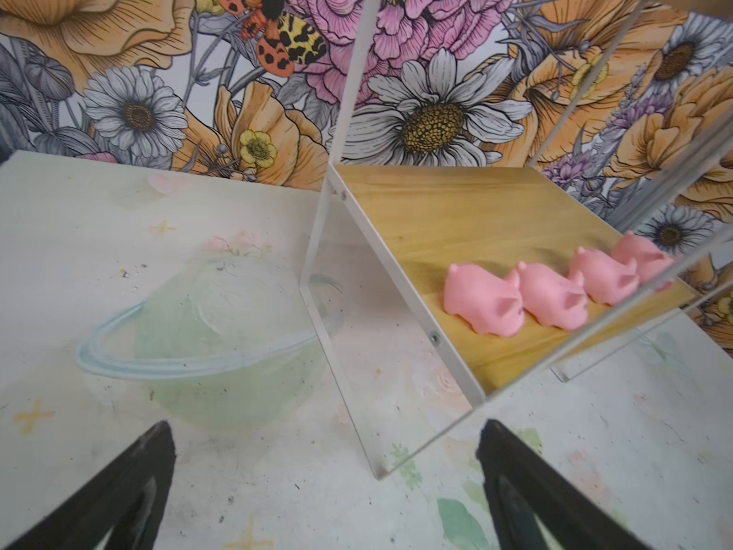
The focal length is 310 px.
the pink pig at (484, 299) L/R of the jaws:
right
the faint yellow cross at (26, 419) left/right of gripper:
left
the pink pig at (484, 299) approach depth from the fingertips (centimetres):
8
fingers to the faint yellow cross at (26, 419) forward along the gripper's pointing direction (centimetres):
10
